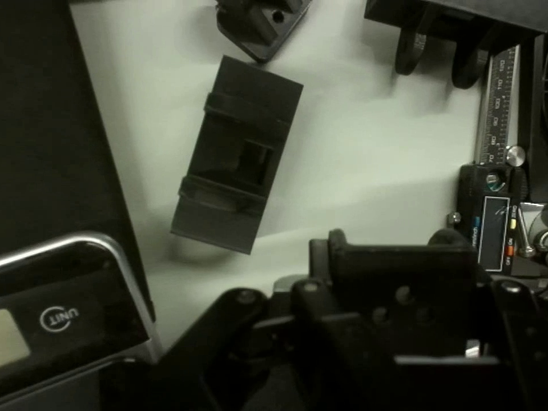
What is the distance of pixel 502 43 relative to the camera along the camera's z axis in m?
0.192

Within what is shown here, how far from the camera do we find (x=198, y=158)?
174mm

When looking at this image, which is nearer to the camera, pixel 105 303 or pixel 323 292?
pixel 323 292

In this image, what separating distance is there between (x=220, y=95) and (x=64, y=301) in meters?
0.100

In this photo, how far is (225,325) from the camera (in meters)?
0.106

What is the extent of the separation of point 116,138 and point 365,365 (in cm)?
15.9

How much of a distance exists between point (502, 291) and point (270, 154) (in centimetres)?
10.1

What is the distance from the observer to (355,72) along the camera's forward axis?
0.207 m

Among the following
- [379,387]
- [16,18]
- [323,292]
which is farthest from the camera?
[16,18]

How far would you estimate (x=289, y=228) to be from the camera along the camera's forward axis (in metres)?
0.213

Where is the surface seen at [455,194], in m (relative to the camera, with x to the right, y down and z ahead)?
(0.099, -0.006, 0.221)

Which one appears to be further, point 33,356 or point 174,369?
point 33,356

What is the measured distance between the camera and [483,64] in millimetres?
186

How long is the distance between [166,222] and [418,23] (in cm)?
14.7

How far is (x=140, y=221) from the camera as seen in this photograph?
0.204 metres

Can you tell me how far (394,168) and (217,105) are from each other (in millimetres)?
100

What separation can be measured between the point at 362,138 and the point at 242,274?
0.303 feet

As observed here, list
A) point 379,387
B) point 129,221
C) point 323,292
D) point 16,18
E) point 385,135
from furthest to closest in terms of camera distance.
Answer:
point 385,135
point 129,221
point 16,18
point 323,292
point 379,387

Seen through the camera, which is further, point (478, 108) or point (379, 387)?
point (478, 108)

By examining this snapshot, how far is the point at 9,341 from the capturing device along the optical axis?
6.60 inches

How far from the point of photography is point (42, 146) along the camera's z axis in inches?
6.75

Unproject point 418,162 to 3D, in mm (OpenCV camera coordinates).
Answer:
(77, -23, 217)

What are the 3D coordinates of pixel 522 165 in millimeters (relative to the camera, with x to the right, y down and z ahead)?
(135, -22, 218)
